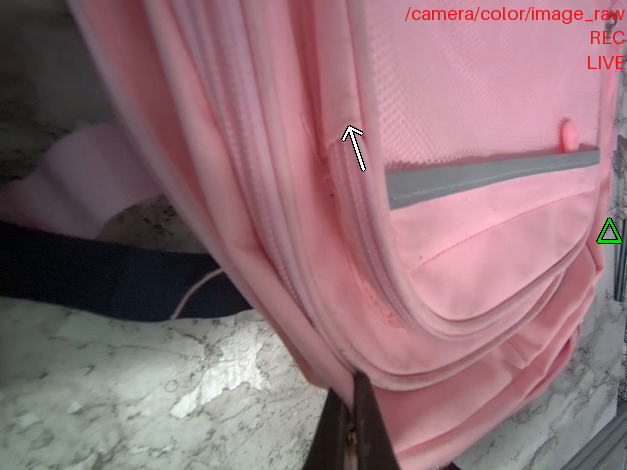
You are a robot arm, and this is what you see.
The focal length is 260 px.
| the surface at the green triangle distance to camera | 31cm |
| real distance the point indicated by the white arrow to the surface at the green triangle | 45cm |
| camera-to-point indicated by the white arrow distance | 7cm |
